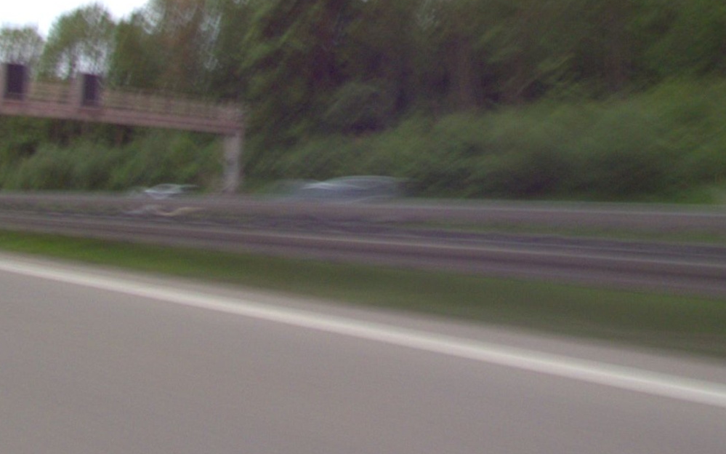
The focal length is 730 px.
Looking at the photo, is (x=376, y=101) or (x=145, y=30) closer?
(x=376, y=101)

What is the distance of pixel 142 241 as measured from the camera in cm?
1218

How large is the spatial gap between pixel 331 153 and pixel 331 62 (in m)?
13.1

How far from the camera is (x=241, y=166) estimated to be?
52562mm

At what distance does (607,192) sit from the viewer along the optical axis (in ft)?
109

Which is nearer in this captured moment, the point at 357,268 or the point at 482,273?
the point at 482,273

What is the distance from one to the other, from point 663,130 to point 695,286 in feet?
92.4

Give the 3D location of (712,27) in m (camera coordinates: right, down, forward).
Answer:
(21.02, -11.67, 42.68)

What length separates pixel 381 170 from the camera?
42.2 m

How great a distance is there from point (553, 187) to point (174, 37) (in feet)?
143

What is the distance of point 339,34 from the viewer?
5632cm

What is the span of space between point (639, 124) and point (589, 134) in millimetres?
3275

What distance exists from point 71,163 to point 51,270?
61057mm

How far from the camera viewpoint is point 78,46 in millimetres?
76167

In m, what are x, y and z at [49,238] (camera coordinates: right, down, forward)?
(-6.61, 0.22, 15.41)

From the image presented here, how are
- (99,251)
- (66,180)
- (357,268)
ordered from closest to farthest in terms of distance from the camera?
(357,268) < (99,251) < (66,180)

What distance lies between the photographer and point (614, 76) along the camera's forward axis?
159ft

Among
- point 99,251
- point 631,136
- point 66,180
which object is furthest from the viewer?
point 66,180

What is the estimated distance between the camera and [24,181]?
72.8 meters

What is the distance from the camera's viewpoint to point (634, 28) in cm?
4472

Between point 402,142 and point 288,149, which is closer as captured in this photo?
point 402,142

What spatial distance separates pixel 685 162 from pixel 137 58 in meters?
53.2

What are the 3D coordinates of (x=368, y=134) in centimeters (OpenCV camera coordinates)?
(37, -622, 4957)
